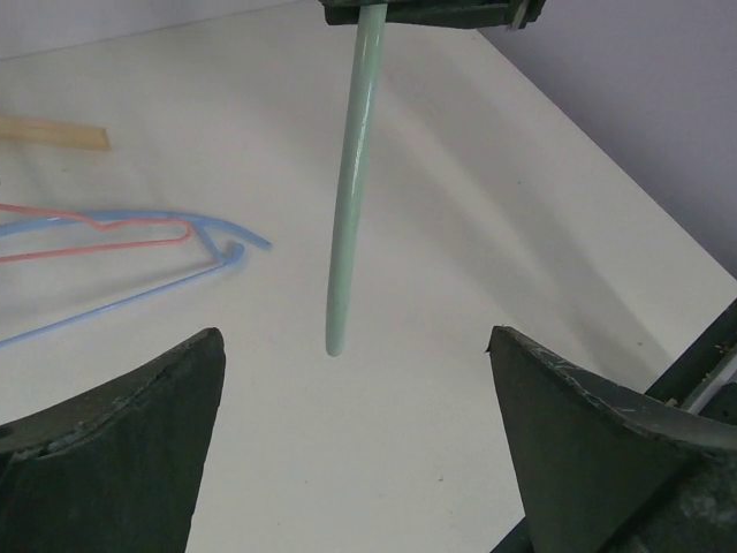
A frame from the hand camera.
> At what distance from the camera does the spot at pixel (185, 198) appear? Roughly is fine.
20 inches
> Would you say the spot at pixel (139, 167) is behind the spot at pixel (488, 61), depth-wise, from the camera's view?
no
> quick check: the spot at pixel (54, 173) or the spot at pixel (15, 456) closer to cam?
the spot at pixel (15, 456)
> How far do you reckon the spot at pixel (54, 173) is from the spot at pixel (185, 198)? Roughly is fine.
5 inches
